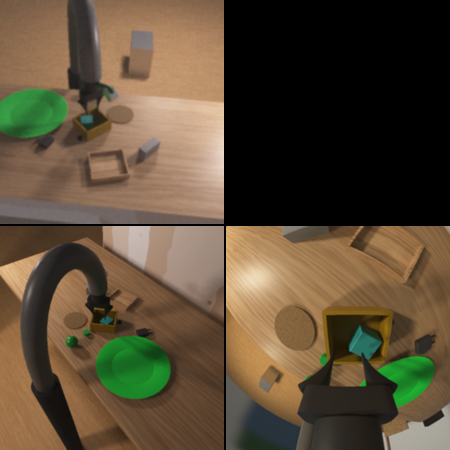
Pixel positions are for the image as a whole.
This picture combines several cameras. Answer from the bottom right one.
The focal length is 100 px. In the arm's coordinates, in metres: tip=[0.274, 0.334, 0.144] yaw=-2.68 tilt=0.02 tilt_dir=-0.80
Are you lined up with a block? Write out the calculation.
Block: at (303, 232)
Spot straight below the gripper: (348, 340)
Offset right in the image: about -0.071 m
Offset up in the image: about 0.197 m
Image right, in the arm's axes = (cos(yaw), sin(yaw)) = (cos(-2.68), sin(-2.68)) = (-0.895, -0.445)
Image up, in the arm's axes = (-sin(yaw), cos(yaw)) = (0.445, -0.895)
Move = offset right * image right + offset up * image up = -0.071 * (-0.895, -0.445) + 0.197 * (0.445, -0.895) = (0.151, -0.145) m
Goal = tip + move = (0.274, 0.334) + (0.151, -0.145) = (0.425, 0.189) m
Distance to move = sqrt(0.151^2 + (-0.145)^2) = 0.209 m
Lined up (within 0.02 m)? 0.209 >= 0.02, so no
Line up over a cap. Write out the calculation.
Cap: at (323, 359)
Spot straight below the gripper: (348, 340)
Offset right in the image: about -0.048 m
Offset up in the image: about -0.039 m
Image right, in the arm's axes = (cos(yaw), sin(yaw)) = (cos(-2.68), sin(-2.68)) = (-0.895, -0.445)
Image up, in the arm's axes = (-sin(yaw), cos(yaw)) = (0.445, -0.895)
Move = offset right * image right + offset up * image up = -0.048 * (-0.895, -0.445) + (-0.039) * (0.445, -0.895) = (0.026, 0.056) m
Goal = tip + move = (0.274, 0.334) + (0.026, 0.056) = (0.300, 0.390) m
Distance to move = sqrt(0.026^2 + 0.056^2) = 0.062 m
Lined up before moving (within 0.02 m)? 0.062 >= 0.02, so no
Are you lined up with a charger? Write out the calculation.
Charger: at (424, 344)
Spot straight below the gripper: (348, 340)
Offset right in the image: about 0.165 m
Offset up in the image: about -0.004 m
Image right, in the arm's axes = (cos(yaw), sin(yaw)) = (cos(-2.68), sin(-2.68)) = (-0.895, -0.445)
Image up, in the arm's axes = (-sin(yaw), cos(yaw)) = (0.445, -0.895)
Move = offset right * image right + offset up * image up = 0.165 * (-0.895, -0.445) + (-0.004) * (0.445, -0.895) = (-0.149, -0.070) m
Goal = tip + move = (0.274, 0.334) + (-0.149, -0.070) = (0.125, 0.264) m
Distance to move = sqrt((-0.149)^2 + (-0.070)^2) = 0.165 m
Lined up (within 0.02 m)? 0.165 >= 0.02, so no
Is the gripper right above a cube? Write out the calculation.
Cube: at (364, 341)
Spot straight below the gripper: (348, 340)
Offset right in the image: about 0.025 m
Offset up in the image: about 0.016 m
Image right, in the arm's axes = (cos(yaw), sin(yaw)) = (cos(-2.68), sin(-2.68)) = (-0.895, -0.445)
Image up, in the arm's axes = (-sin(yaw), cos(yaw)) = (0.445, -0.895)
Move = offset right * image right + offset up * image up = 0.025 * (-0.895, -0.445) + 0.016 * (0.445, -0.895) = (-0.015, -0.025) m
Goal = tip + move = (0.274, 0.334) + (-0.015, -0.025) = (0.259, 0.309) m
Distance to move = sqrt((-0.015)^2 + (-0.025)^2) = 0.029 m
Lined up (within 0.02 m)? 0.029 >= 0.02, so no
